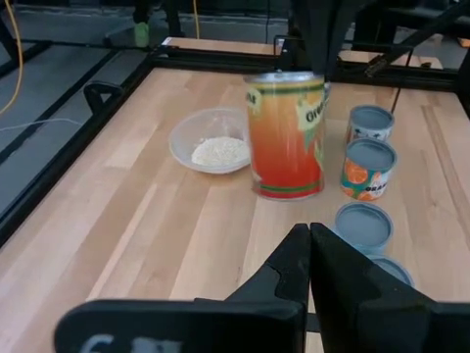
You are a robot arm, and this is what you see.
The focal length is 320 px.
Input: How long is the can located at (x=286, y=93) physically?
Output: It measures roughly 0.107 metres.
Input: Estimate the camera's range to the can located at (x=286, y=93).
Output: Its depth is about 0.240 metres.
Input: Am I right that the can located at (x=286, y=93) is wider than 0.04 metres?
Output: yes
